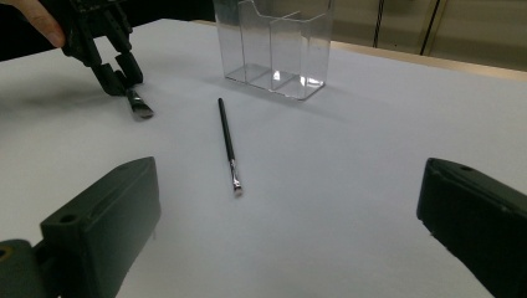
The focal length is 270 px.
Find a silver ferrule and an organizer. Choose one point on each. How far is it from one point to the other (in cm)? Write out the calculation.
Silver ferrule: at (236, 185), depth ≈ 20.1 cm
Organizer: at (274, 32), depth ≈ 27.6 cm
Gap across the image ≈ 14.9 cm
Depth gap = 27.6 − 20.1 = 7.5 cm
Distance = √(gap across the image² + depth gap²) = √(14.9² + 7.5²) = 16.7 cm
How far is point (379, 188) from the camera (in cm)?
19.7
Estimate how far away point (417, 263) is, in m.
0.15
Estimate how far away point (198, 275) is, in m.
0.15
